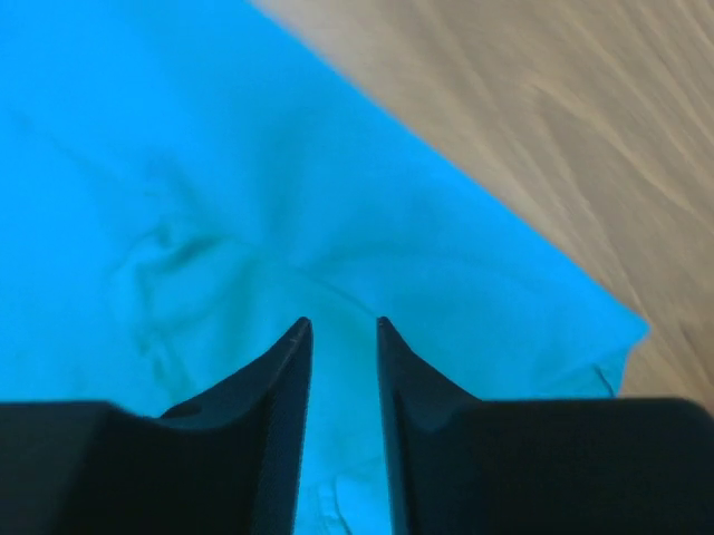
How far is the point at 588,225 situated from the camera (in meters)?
0.204

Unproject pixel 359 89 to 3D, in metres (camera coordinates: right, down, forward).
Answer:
(0.000, -0.079, 0.192)

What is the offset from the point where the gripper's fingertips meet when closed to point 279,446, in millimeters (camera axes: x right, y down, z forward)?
(-10, 16, -61)

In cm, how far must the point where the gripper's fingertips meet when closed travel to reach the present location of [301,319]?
2.4

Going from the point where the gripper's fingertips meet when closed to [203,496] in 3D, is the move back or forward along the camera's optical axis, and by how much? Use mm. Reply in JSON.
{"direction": "back", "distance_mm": 93}

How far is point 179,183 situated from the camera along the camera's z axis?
0.201 metres

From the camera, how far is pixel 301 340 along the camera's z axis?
123mm

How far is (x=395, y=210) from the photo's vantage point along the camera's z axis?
0.200m

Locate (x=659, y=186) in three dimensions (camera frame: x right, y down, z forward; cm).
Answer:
(13.8, -3.8, 19.9)

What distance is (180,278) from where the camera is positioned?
0.211 meters

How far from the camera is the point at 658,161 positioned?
7.76 inches

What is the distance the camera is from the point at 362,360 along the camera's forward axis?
0.218m

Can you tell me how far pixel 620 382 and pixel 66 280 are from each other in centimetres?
27.9

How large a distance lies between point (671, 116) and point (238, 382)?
214mm

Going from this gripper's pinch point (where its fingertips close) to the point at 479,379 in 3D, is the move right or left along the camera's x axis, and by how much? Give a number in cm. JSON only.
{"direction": "right", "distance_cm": 6.5}

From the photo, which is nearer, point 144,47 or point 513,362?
point 144,47

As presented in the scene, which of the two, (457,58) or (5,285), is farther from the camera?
(5,285)

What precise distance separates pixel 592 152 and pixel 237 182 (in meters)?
0.162

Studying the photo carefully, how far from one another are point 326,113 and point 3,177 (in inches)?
6.09

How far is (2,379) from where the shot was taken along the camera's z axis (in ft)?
0.735

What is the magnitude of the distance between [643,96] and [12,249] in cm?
30.2

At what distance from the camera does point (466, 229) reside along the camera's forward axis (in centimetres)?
20.1

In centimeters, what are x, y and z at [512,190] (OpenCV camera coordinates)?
(7.0, -3.7, 20.1)

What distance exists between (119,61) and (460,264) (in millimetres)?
177

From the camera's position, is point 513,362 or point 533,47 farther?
point 513,362
